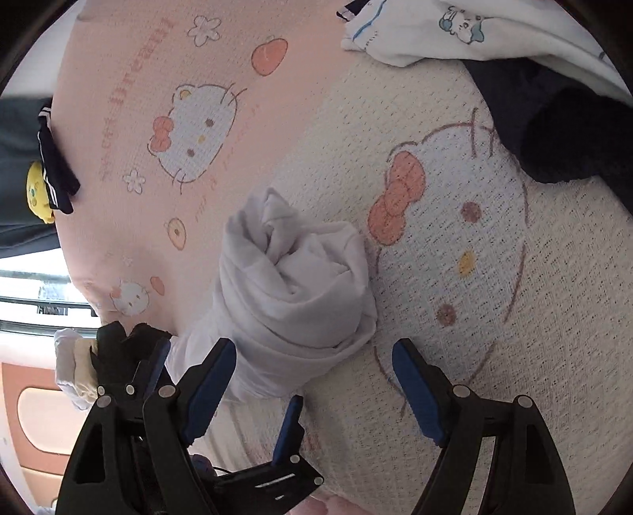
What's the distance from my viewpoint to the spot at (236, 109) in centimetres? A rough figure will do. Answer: 30 centimetres
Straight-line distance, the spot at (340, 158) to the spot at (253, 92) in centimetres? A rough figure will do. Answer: 24 centimetres
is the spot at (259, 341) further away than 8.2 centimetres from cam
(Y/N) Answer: Y
